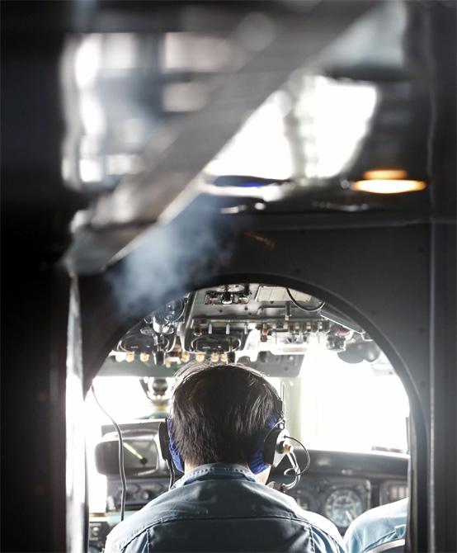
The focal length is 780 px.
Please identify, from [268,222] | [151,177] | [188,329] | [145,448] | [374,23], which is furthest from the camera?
[145,448]

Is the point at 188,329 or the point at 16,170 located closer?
the point at 16,170

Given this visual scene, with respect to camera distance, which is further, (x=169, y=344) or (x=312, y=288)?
(x=169, y=344)

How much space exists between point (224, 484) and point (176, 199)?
1.26 metres

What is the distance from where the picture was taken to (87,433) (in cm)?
220

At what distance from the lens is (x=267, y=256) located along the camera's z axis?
7.15 feet

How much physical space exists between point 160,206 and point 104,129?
0.56 feet

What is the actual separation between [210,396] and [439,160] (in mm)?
1211

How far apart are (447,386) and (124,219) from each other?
999mm

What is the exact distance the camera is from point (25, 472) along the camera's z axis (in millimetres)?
1820

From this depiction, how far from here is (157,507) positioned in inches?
93.2

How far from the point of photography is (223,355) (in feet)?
15.4

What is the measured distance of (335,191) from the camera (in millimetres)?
1857

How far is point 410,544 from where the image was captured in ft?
6.86

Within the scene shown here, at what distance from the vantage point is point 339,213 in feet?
6.79

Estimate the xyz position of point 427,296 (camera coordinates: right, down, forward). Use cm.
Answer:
(54, 5, 211)

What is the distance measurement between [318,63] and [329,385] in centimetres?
1031

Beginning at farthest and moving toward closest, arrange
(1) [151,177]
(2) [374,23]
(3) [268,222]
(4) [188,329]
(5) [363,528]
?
(4) [188,329]
(5) [363,528]
(3) [268,222]
(1) [151,177]
(2) [374,23]

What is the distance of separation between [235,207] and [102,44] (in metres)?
0.91

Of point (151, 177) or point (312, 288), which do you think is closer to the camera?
point (151, 177)

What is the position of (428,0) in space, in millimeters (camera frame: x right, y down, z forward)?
(274, -378, 1074)

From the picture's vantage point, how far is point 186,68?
3.85 feet

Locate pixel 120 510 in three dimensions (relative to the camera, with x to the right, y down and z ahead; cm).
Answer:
(-76, 163, 548)
